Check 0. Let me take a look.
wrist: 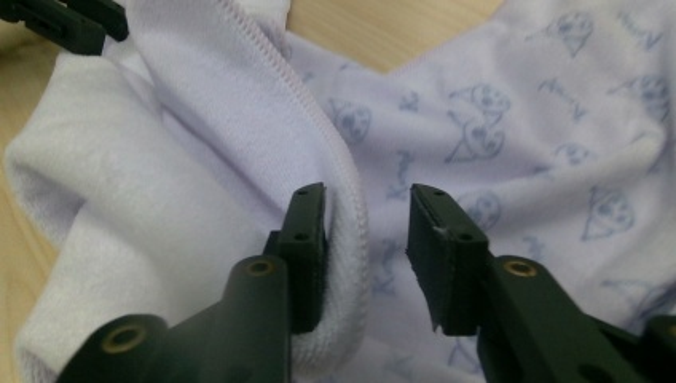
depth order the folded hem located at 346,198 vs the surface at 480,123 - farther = The surface at 480,123.
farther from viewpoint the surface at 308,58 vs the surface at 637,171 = The surface at 308,58.
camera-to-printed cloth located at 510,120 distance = 6.6 inches.
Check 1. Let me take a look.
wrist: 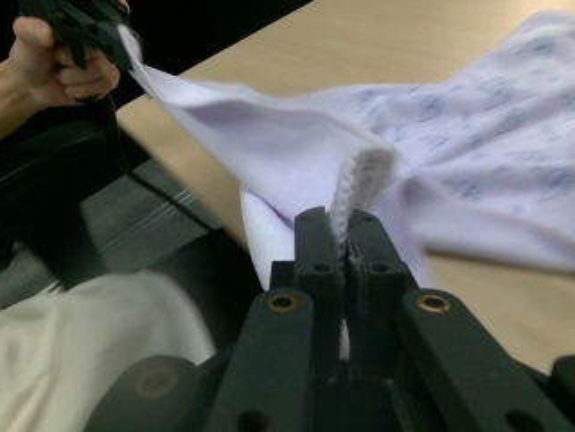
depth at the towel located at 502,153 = 12.3 inches.
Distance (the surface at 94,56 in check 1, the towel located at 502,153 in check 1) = 14.2 inches.
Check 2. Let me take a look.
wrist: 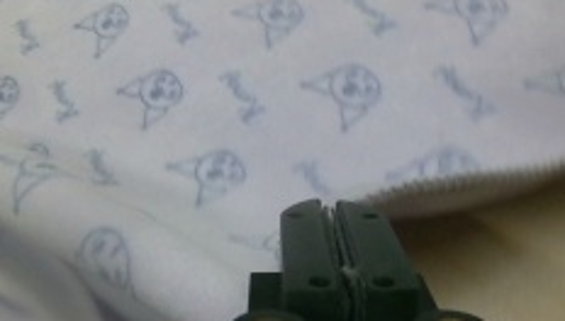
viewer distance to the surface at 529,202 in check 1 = 10.6 inches.
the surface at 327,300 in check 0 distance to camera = 3.3 inches.
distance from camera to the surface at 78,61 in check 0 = 8.0 inches.
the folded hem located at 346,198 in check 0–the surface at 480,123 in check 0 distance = 3.8 inches.
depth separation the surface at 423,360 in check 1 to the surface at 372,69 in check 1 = 16.7 inches.
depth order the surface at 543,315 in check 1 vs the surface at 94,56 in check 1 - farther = The surface at 94,56 in check 1.
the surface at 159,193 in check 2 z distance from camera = 7.1 inches.
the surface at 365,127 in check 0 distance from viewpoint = 6.7 inches.
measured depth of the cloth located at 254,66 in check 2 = 8.0 inches.
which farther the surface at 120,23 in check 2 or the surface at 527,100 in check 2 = The surface at 120,23 in check 2.
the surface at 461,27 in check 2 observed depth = 7.6 inches.
